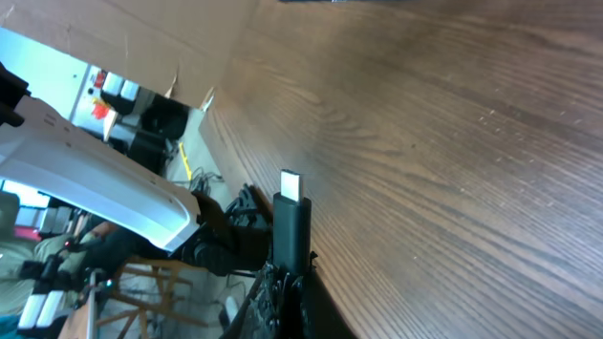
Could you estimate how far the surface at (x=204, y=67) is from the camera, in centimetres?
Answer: Estimated at 83.6 centimetres.
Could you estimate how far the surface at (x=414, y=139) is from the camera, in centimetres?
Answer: Estimated at 35.6 centimetres.
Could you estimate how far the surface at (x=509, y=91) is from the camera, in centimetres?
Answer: Estimated at 29.3 centimetres.
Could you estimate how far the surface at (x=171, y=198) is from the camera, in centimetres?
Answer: Estimated at 34.1 centimetres.
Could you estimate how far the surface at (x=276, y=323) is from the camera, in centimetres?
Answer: Estimated at 6.0 centimetres.
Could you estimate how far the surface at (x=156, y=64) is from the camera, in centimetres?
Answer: Estimated at 78.1 centimetres.
